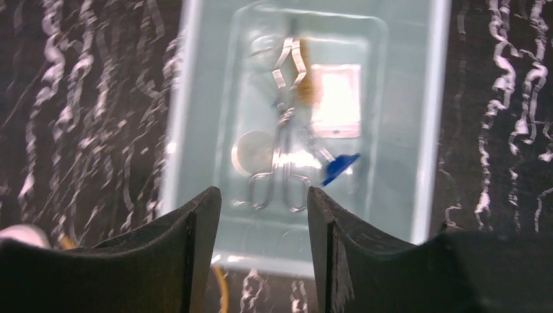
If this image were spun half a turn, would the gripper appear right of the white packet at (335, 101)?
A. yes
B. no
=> A
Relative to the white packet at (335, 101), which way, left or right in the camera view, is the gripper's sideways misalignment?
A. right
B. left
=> B
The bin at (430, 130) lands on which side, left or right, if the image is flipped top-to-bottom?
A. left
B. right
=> B
